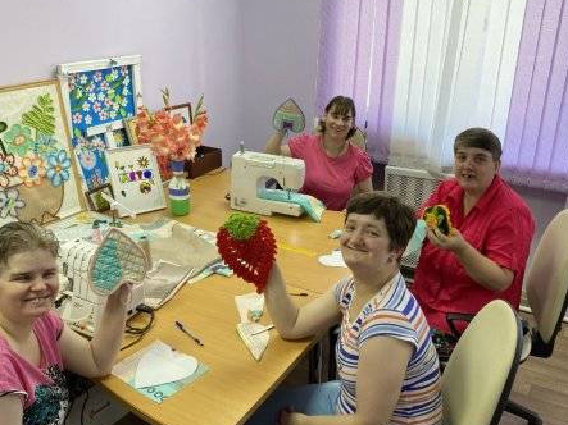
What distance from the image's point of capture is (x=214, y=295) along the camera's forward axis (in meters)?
1.90

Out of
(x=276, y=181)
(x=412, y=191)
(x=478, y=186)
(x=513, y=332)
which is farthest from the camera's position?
(x=412, y=191)

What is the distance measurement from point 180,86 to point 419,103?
131 cm

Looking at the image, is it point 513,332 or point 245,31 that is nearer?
point 513,332

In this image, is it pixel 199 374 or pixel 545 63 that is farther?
pixel 545 63

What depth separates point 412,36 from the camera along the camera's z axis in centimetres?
305

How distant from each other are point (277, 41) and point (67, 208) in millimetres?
1693

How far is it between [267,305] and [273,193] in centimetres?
93

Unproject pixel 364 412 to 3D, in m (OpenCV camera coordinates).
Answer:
(0.20, 0.49, 1.39)

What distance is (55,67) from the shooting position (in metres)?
2.34

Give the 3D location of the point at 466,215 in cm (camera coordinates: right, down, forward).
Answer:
(67, 1, 211)

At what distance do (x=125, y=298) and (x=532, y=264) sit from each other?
5.31 feet

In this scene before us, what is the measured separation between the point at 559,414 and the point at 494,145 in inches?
52.6

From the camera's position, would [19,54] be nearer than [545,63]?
Yes

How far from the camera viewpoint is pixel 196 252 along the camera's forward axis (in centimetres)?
213

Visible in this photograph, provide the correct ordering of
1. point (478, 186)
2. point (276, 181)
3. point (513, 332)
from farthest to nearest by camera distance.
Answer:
point (276, 181), point (478, 186), point (513, 332)

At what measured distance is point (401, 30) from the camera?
10.0 feet

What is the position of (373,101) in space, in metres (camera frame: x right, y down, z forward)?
(0.51, -0.63, 3.27)

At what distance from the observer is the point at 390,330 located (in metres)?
1.37

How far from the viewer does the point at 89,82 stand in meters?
2.49

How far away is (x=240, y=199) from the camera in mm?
2581

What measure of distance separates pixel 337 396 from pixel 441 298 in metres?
0.62

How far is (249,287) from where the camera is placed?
194 centimetres
